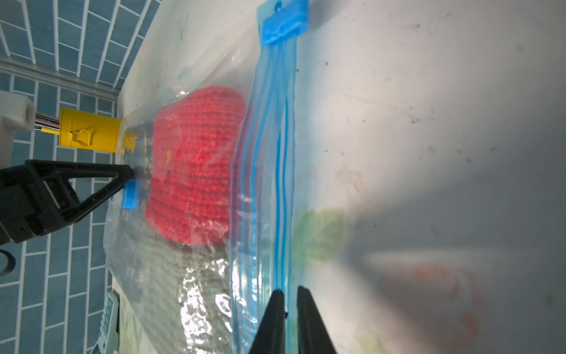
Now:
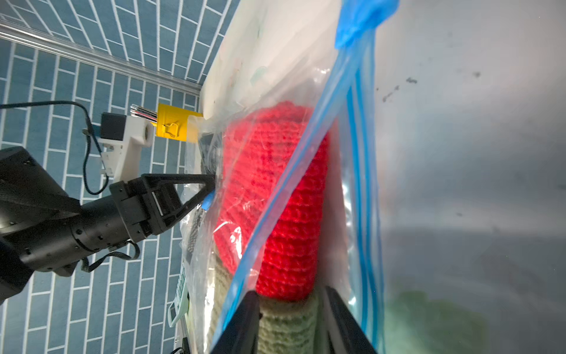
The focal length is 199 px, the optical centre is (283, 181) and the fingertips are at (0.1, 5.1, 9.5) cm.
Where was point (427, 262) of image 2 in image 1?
[314, 188]
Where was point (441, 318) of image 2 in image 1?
[324, 221]
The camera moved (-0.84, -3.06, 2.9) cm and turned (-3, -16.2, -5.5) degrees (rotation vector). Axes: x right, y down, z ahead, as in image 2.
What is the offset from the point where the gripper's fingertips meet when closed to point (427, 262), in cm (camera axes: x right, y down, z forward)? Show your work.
Same point in image 1: (314, 188)
Lens distortion: small
Corrected for the turn = (314, 188) rotated by (3, 16.2, 5.5) degrees = (375, 184)
Shift in y = 184 − 262 = -78 px
Pixels from centre = 184 − 181 = 3 px
Depth = (focal length × move down − pixels from centre × move ahead) / shift = (199 × (-3.06) − 3 × 2.9) / (-78) = (-608.94 − 8.7) / (-78) = -617.64 / (-78) = 7.9 cm
Right of the camera ≈ 5.7 cm
Down from the camera ≈ 3.0 cm
From the fingertips = (right, down, depth) − fingertips = (5.7, 3.0, 7.9) − (0.1, 5.1, 9.5) = (5.6, -2.1, -1.6) cm
Would the fingertips close on that exact spot? no
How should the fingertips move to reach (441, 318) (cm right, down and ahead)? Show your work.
Same point in image 1: (324, 221)
Lens distortion: small
Corrected for the turn = (324, 221) rotated by (3, 16.2, 5.5) degrees = (383, 221)
Shift in y = 221 − 318 = -97 px
Pixels from centre = 221 − 181 = 40 px
Depth = (focal length × move down − pixels from centre × move ahead) / shift = (199 × (-3.06) − 40 × 2.9) / (-97) = (-608.94 − 116) / (-97) = -724.94 / (-97) = 7.5 cm
Right of the camera ≈ 6.0 cm
Down from the camera ≈ 4.8 cm
From the fingertips = (right, down, depth) − fingertips = (6.0, 4.8, 7.5) − (0.1, 5.1, 9.5) = (5.9, -0.3, -2.0) cm
Would the fingertips close on that exact spot? no
